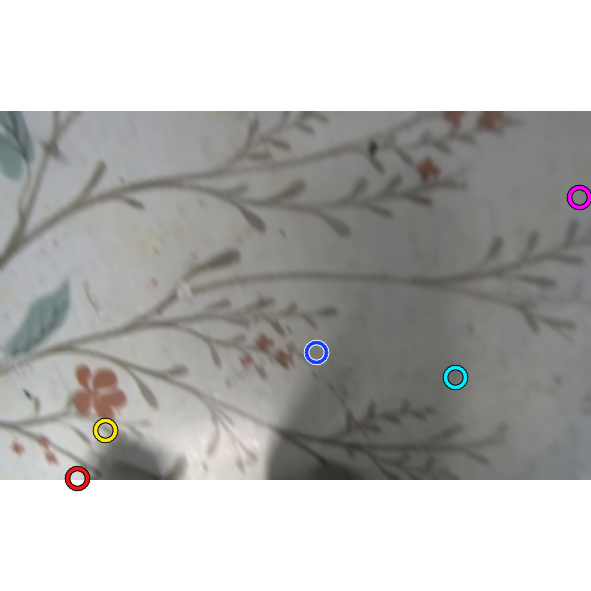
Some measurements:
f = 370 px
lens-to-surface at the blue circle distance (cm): 8.6
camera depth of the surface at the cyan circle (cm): 8.1
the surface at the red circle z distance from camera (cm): 11.0
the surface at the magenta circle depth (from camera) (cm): 6.8
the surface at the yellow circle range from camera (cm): 10.4
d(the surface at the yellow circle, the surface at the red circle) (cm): 2.0
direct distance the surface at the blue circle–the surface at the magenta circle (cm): 6.0
